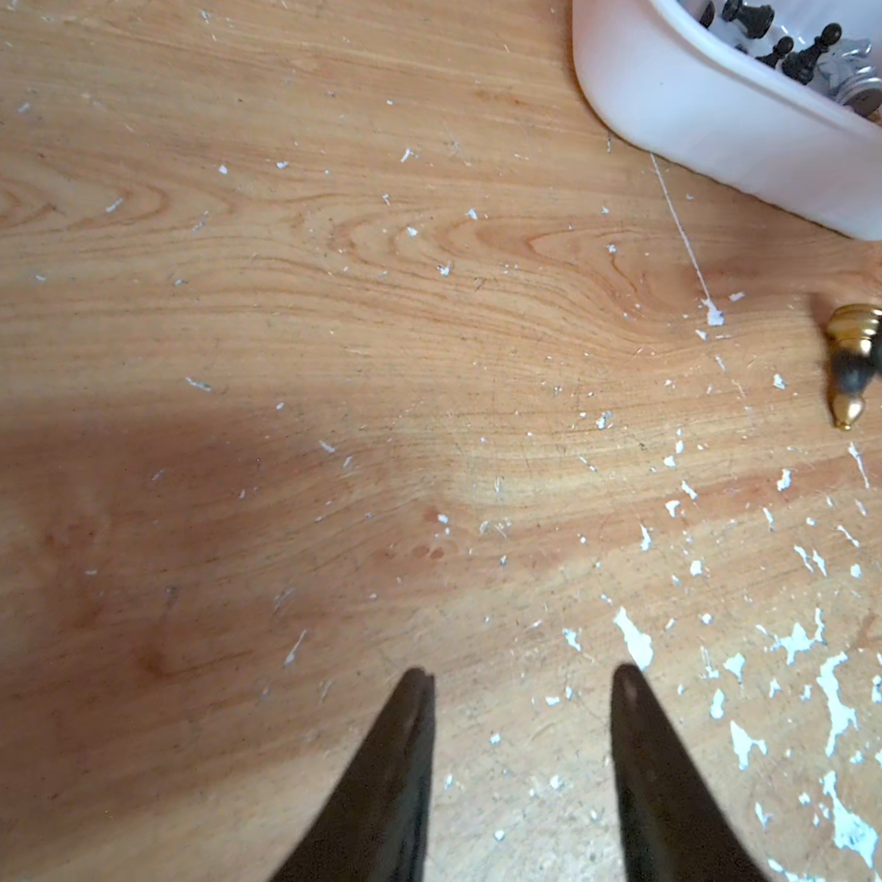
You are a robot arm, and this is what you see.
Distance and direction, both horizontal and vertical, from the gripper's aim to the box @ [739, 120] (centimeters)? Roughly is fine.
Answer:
right by 10 cm and up by 8 cm
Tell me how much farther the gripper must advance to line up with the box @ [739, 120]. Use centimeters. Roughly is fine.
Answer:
20 cm
